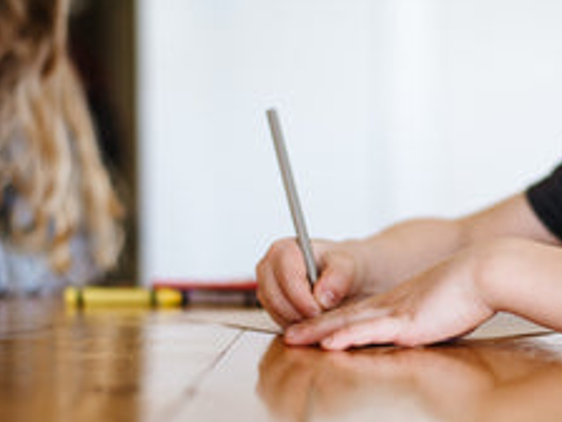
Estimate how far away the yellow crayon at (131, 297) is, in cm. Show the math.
Opposite edges: (63, 297), (184, 298)
Real size ~ 13.0 cm
Size in the image = sqrt((184 - 63)**2 + (298 - 297)**2) = 121 px
Focal length ~ 1070 px
Depth = focal length * real size / size in the image = 1070 * 13.0 / 121 = 115.0 cm
